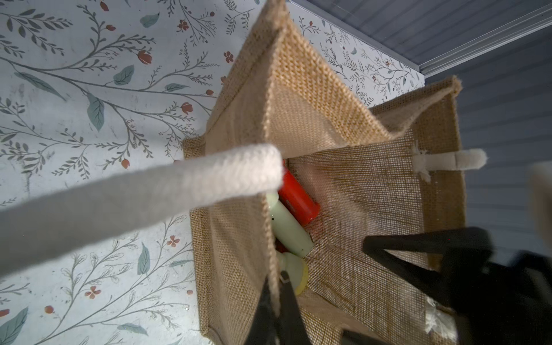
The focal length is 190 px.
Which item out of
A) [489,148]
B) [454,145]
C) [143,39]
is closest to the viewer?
[454,145]

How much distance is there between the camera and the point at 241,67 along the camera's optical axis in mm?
90

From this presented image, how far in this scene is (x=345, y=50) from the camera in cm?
47.3

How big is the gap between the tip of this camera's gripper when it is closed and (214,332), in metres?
0.230

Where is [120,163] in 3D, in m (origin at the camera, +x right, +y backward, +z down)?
(-0.189, -0.236, -0.010)

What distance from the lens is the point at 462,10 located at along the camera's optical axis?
46.9 centimetres

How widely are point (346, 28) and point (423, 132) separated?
44.4cm

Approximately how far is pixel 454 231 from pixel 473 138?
0.681m

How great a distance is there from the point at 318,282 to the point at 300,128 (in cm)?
22.2

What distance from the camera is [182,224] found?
26.4cm

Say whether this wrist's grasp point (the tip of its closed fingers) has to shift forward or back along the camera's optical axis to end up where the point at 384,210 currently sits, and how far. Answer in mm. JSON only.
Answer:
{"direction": "forward", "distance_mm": 107}

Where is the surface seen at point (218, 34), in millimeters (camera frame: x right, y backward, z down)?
(-91, -310, -208)

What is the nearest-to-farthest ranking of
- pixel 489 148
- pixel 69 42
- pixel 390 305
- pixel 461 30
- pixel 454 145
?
pixel 454 145
pixel 390 305
pixel 69 42
pixel 461 30
pixel 489 148

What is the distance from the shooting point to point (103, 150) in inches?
8.98

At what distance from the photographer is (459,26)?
1.696 feet

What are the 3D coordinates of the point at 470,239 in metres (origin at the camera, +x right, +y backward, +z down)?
(0.132, -0.131, 0.043)

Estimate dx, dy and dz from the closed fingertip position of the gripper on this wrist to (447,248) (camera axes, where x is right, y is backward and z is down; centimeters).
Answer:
(11.8, -3.7, -0.1)

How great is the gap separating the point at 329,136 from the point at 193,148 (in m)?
0.202

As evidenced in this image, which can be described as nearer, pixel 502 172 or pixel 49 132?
pixel 49 132

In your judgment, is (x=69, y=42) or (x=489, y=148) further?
(x=489, y=148)

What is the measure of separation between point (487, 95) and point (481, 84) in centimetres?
3.7

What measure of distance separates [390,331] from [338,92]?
23.0 centimetres

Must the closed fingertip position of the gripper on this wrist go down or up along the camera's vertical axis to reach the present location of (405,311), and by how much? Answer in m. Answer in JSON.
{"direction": "down", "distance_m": 0.075}

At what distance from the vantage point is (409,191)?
180 mm

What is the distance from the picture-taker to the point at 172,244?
0.841 feet

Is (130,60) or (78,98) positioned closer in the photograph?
(78,98)

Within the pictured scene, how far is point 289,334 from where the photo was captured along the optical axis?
6.1cm
